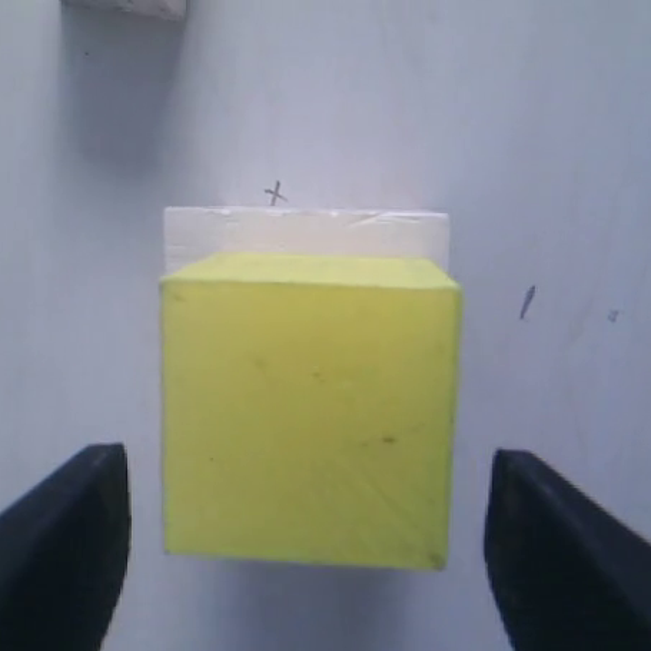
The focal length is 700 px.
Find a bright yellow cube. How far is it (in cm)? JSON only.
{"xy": [312, 365], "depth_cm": 13.9}
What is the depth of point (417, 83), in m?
0.264
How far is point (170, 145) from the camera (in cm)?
27.5
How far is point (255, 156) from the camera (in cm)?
27.3
